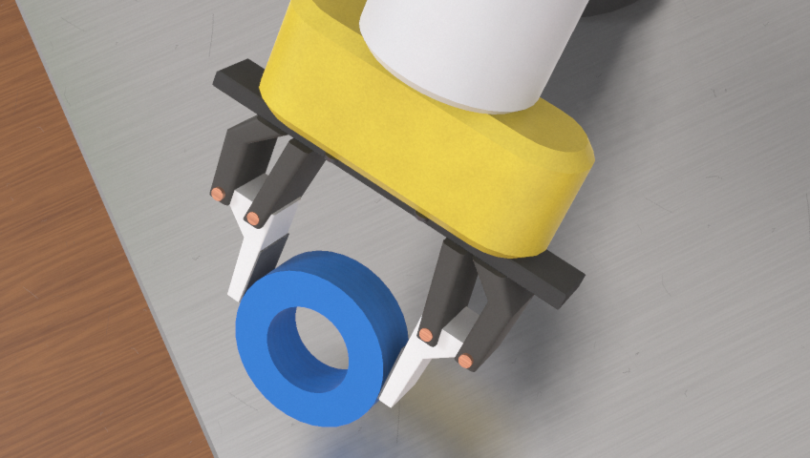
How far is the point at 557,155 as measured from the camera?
367 millimetres

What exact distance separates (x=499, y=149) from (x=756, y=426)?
10.80 inches

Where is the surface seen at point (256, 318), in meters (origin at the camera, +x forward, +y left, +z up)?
(0.442, 0.051, -0.031)

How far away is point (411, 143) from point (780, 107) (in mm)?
316

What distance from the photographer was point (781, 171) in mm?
623

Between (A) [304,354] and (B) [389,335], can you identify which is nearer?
(B) [389,335]

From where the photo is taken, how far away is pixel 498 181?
1.215ft

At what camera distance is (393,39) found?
0.36m

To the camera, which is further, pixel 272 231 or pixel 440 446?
pixel 440 446

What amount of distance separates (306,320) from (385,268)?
44 mm

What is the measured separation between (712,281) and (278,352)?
244 millimetres

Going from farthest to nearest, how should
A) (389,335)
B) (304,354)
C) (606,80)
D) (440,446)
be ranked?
(606,80) → (440,446) → (304,354) → (389,335)

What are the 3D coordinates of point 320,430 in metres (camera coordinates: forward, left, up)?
(0.582, 0.038, -0.091)

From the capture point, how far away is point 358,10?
15.48 inches

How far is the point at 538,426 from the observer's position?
58.2cm

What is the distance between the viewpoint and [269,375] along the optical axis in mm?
448

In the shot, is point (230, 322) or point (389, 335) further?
point (230, 322)

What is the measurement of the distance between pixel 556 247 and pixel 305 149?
23.1 cm

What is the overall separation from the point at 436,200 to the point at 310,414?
0.10 metres

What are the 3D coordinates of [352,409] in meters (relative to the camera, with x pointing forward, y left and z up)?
(0.436, 0.018, -0.061)

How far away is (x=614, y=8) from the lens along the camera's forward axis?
64.7 centimetres

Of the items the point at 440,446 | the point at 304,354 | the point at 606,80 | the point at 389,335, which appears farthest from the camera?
the point at 606,80

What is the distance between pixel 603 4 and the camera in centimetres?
64.0
